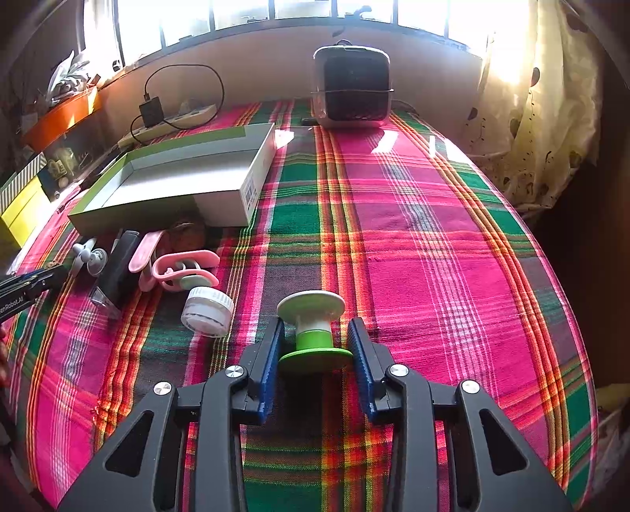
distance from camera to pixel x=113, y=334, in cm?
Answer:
12.3 centimeters
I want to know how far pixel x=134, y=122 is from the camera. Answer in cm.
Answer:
44.8 centimeters
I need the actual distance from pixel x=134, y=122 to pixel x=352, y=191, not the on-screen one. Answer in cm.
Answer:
67.0 centimeters
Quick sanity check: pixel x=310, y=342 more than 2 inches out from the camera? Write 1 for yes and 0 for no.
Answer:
1
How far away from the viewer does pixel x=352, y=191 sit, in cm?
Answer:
20.8 centimeters
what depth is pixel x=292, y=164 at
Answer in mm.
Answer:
247 millimeters
